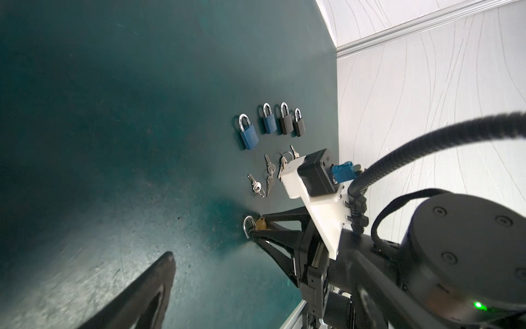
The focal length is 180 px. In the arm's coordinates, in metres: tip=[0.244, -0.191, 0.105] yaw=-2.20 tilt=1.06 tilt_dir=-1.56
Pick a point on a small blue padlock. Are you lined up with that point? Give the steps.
Small blue padlock: at (269, 120)
Going straight down, the gripper lands at: (157, 231)
Offset right in the picture ~ 0.155 m
Offset up in the picture ~ 0.119 m
Picture right, in the arm's axes = (cos(yaw), sin(yaw)) = (cos(-2.20), sin(-2.20)) = (-0.589, -0.808)
Picture up, in the arm's axes = (-sin(yaw), cos(yaw)) = (0.808, -0.589)
Move = offset right * picture right + offset up * picture up = 0.155 * (-0.589, -0.808) + 0.119 * (0.808, -0.589) = (0.005, -0.195) m
Target = tip + move = (0.244, -0.191) + (0.005, -0.195) = (0.249, -0.386) m
Length of the move = sqrt(0.005**2 + (-0.195)**2) = 0.195 m
Lined up (within 0.02 m)? 0.195 >= 0.02, so no
